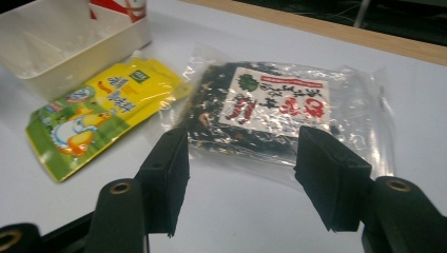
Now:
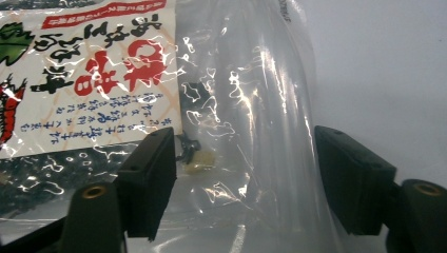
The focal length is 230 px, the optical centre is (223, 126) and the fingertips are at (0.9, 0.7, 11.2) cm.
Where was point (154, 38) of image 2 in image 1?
[319, 100]
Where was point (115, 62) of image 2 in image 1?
[299, 104]
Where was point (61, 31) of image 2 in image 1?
[270, 83]
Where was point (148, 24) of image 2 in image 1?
[315, 93]
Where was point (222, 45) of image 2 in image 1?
[351, 113]
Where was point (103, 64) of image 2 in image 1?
[294, 103]
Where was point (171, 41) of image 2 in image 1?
[327, 103]
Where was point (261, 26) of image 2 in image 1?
[371, 111]
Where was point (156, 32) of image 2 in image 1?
[320, 97]
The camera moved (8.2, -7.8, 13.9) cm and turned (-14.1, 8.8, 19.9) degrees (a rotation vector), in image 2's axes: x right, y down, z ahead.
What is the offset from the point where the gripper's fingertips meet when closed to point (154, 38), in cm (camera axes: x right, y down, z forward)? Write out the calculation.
In image 1: (319, 100)
Lens distortion: small
Corrected for the turn = (319, 100) rotated by (14.1, -8.8, -19.9) degrees = (261, 17)
Disparity in x = 261 − 154 = 107 px
Pixels from centre = 261 − 223 = 38 px
Depth = (focal length × move right − pixels from centre × move ahead) ÷ disparity = (230 × 8.2 − 38 × 13.9) ÷ 107 = (1886 − 528.2) ÷ 107 = 1357.8 ÷ 107 = 12.7 cm
Right of the camera = (x − centre x) × depth ÷ focal length = (154 − 223) × 12.7 ÷ 230 = -3.8 cm
Down from the camera = (y − centre y) × depth ÷ focal length = (38 − 126) × 12.7 ÷ 230 = -4.9 cm
Offset = (right, down, depth) − fingertips = (-3.8, -4.9, 12.7) − (0.9, 0.7, 11.2) = (-4.7, -5.6, 1.5) cm
Between the fingers? no
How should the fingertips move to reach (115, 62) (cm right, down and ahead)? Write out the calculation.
In image 1: (299, 104)
Lens distortion: small
Corrected for the turn = (299, 104) rotated by (14.1, -8.8, -19.9) degrees = (243, 27)
Disparity in x = 243 − 115 = 128 px
Pixels from centre = 243 − 223 = 20 px
Depth = (focal length × move right − pixels from centre × move ahead) ÷ disparity = (230 × 8.2 − 20 × 13.9) ÷ 128 = (1886 − 278) ÷ 128 = 1608 ÷ 128 = 12.6 cm
Right of the camera = (x − centre x) × depth ÷ focal length = (115 − 223) × 12.6 ÷ 230 = -5.9 cm
Down from the camera = (y − centre y) × depth ÷ focal length = (62 − 126) × 12.6 ÷ 230 = -3.5 cm
Offset = (right, down, depth) − fingertips = (-5.9, -3.5, 12.6) − (0.9, 0.7, 11.2) = (-6.8, -4.2, 1.4) cm
Between the fingers? no
